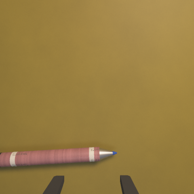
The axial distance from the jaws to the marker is 8.0 cm.
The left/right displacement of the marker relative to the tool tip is 4.8 cm left.
